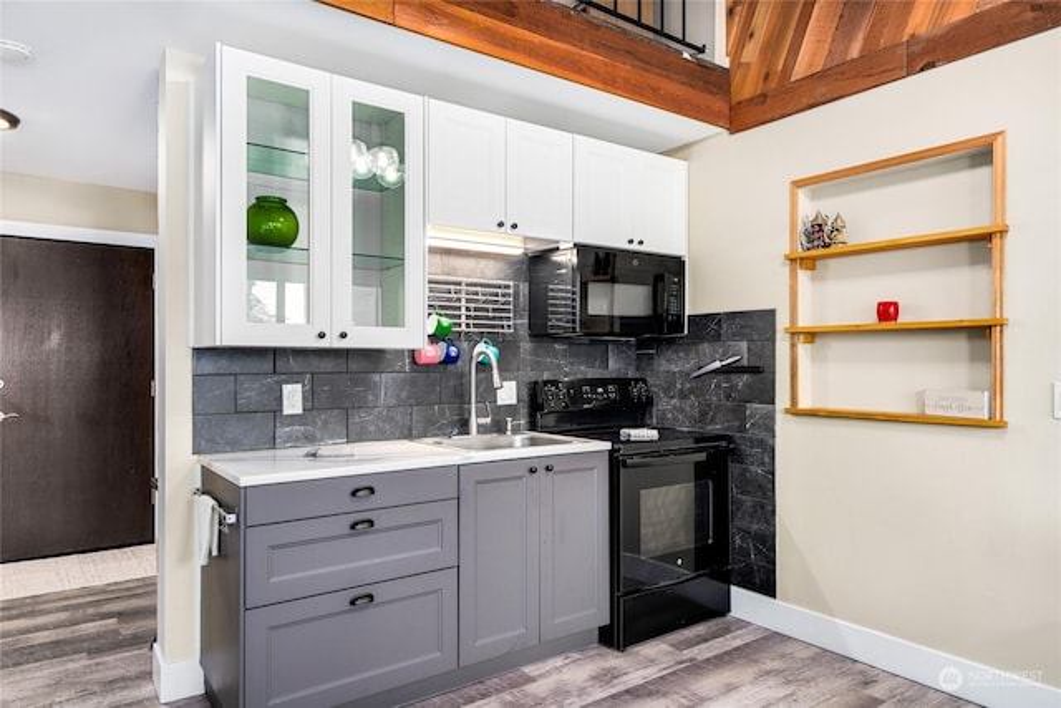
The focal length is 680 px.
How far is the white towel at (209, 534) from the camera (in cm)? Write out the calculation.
Edge pixels: (205, 494), (205, 565)
Real span ≈ 24.1 cm
Apparent span = 565 - 494 = 71 px
Distance from the camera = focal length * real span / apparent span = 680 * 24.1 / 71 = 230.8 cm
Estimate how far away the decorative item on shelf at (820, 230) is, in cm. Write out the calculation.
Edge pixels: (799, 230), (846, 230)
Real span ≈ 20.2 cm
Apparent span = 846 - 799 = 47 px
Distance from the camera = focal length * real span / apparent span = 680 * 20.2 / 47 = 292.3 cm
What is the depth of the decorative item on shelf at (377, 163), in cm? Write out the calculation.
Edge pixels: (352, 166), (403, 166)
Real span ≈ 19.5 cm
Apparent span = 403 - 352 = 51 px
Distance from the camera = focal length * real span / apparent span = 680 * 19.5 / 51 = 260.0 cm
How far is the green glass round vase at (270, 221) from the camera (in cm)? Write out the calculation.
Edge pixels: (246, 222), (299, 222)
Real span ≈ 18.6 cm
Apparent span = 299 - 246 = 53 px
Distance from the camera = focal length * real span / apparent span = 680 * 18.6 / 53 = 238.6 cm
